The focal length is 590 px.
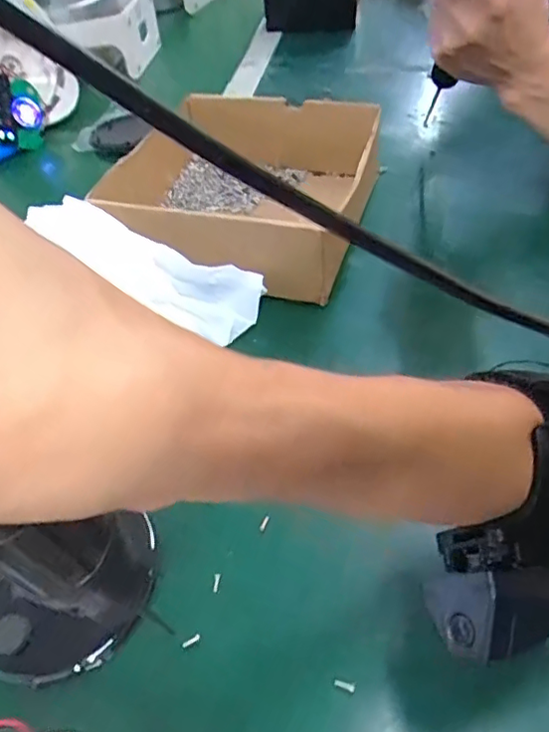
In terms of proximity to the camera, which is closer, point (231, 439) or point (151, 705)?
point (231, 439)

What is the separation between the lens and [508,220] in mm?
517

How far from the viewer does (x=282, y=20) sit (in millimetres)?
884

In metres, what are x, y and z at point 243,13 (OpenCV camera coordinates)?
(-0.053, -0.595, 0.992)

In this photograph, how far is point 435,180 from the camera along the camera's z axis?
590 mm

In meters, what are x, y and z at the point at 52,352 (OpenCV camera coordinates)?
(-0.041, -0.002, 0.109)

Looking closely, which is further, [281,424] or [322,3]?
[322,3]

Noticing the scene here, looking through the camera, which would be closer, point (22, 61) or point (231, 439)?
point (231, 439)

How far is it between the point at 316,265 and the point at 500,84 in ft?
0.715

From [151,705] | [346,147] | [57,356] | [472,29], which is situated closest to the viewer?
[57,356]

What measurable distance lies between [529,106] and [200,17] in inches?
28.31

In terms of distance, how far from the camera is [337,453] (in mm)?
155

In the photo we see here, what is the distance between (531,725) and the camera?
0.858ft

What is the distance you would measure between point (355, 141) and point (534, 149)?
15.6cm

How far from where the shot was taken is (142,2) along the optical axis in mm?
843

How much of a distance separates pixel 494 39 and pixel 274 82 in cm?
41.6

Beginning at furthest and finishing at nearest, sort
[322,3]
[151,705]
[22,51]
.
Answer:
[322,3], [22,51], [151,705]

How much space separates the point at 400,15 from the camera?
0.774 metres

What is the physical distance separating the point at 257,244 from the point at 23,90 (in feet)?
1.512

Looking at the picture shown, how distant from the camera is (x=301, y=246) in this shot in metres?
0.418

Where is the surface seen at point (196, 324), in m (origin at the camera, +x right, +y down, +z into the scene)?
(-0.056, -0.029, 0.419)

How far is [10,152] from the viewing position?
682mm

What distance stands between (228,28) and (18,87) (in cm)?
45.7
